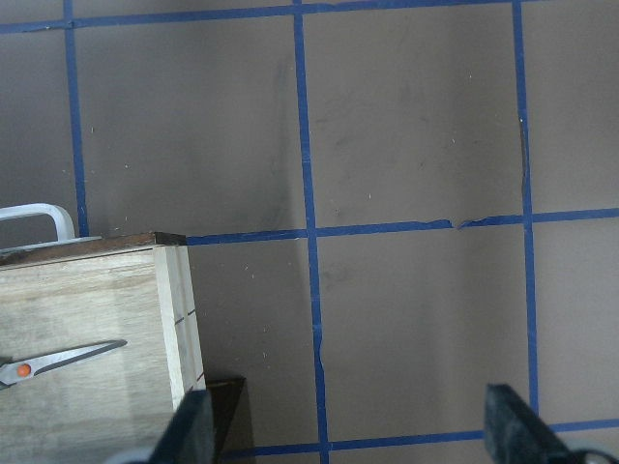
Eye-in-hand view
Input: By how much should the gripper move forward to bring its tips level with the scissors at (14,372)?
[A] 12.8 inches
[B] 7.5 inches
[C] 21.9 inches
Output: B
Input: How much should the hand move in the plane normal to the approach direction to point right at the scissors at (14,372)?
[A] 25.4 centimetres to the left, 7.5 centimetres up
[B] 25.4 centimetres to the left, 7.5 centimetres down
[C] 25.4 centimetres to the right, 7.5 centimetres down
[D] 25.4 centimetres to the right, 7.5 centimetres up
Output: B
